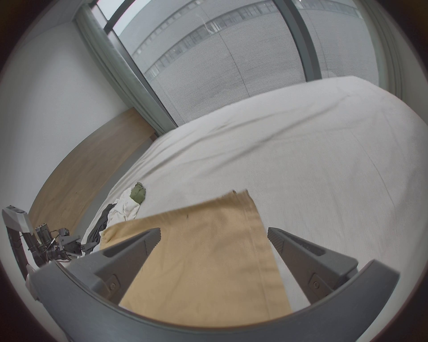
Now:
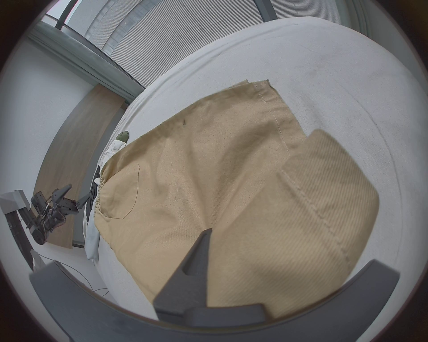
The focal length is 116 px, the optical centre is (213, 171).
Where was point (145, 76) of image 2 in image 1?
[179, 113]
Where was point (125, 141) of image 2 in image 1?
[138, 203]
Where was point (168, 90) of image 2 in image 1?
[199, 167]
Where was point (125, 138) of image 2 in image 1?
[139, 200]
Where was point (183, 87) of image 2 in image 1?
[218, 182]
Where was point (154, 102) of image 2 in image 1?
[179, 172]
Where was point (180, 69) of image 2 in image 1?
[215, 131]
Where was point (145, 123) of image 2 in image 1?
[164, 205]
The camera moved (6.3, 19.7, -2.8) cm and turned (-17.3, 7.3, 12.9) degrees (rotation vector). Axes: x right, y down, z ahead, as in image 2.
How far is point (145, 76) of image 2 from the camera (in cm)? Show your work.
Match in image 1: (179, 113)
Lens distortion: too large to triangulate
Depth by eye ≈ 87.4 cm
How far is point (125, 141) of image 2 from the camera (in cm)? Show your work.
Match in image 1: (138, 203)
Lens distortion: too large to triangulate
Depth by eye ≈ 40.9 cm
